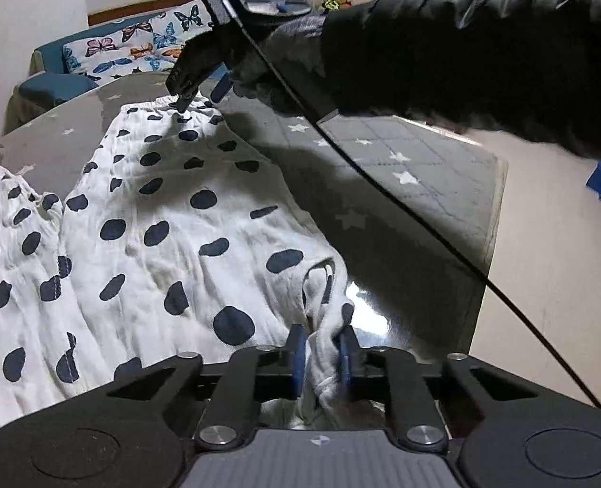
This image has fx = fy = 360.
> Does the dark sleeve seen at [511, 55] appear deeper in the image than the grey star-patterned table cover seen at [432, 154]? (Y/N)
N
> Does the spot at pixel [167, 452] appear deeper in the image than the spot at pixel [547, 168]? (Y/N)
N
> Does the spot at pixel [46, 284] appear deeper in the image than the spot at pixel [546, 5]? (Y/N)
Y
> Does the spot at pixel [487, 258] appear deeper in the image than the spot at pixel [246, 388]? (Y/N)
Y
> What's the depth of the spot at pixel [217, 410] in this frame?
6.9 cm
> Now find how far the grey star-patterned table cover seen at [432, 154] is from the dark sleeve seen at [511, 55].
17.8 cm
> If I drew a straight line from the spot at pixel [46, 284] to the spot at pixel [217, 410], how long would it be?
18.7 cm
